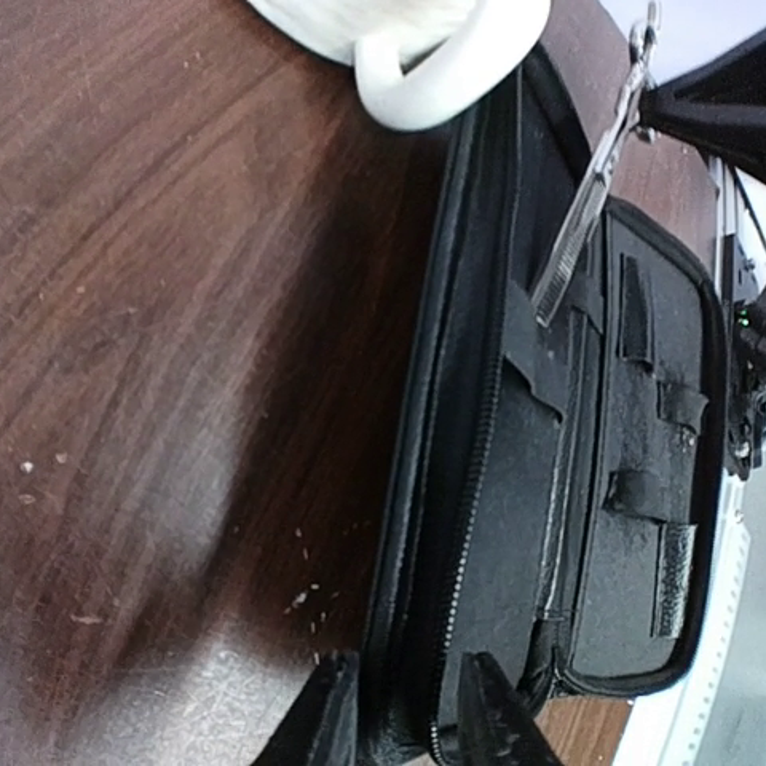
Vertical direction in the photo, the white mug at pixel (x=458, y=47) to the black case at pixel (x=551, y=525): down.
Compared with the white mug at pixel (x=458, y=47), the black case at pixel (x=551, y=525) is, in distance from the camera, farther.
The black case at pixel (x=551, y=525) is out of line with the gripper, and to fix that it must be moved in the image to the left.
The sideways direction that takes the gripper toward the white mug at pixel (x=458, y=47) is right.
